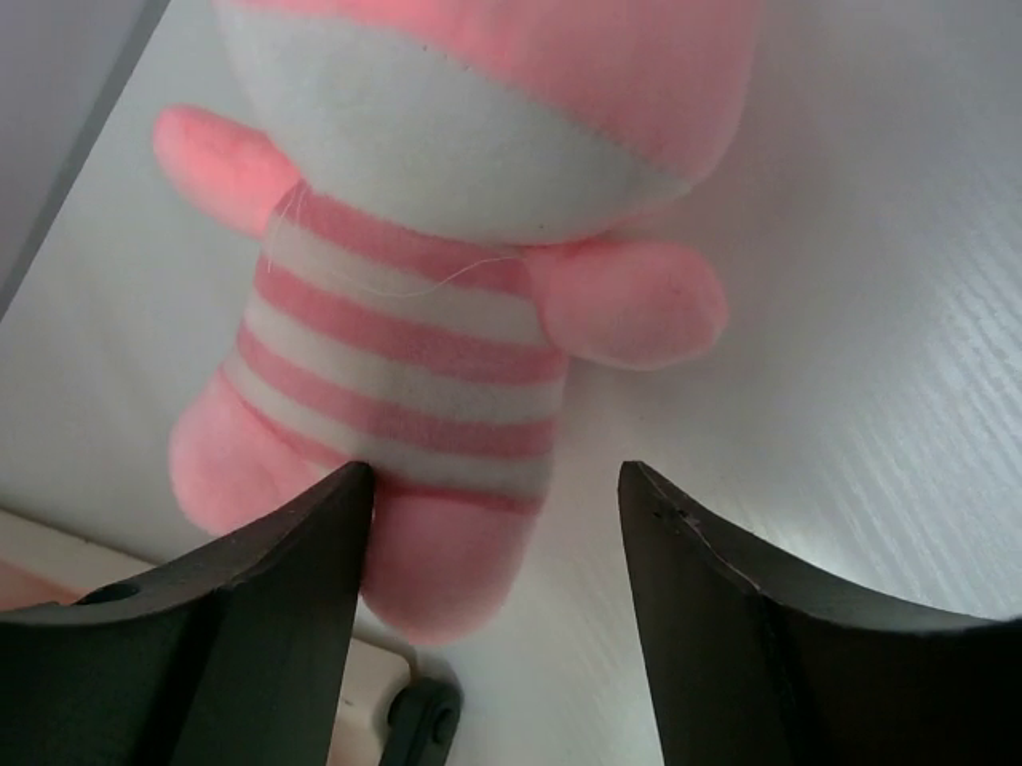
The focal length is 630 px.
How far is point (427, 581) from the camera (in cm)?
13.5
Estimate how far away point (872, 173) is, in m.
0.134
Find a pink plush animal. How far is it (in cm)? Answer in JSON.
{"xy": [449, 160], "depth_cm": 12.4}
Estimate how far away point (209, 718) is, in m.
0.068
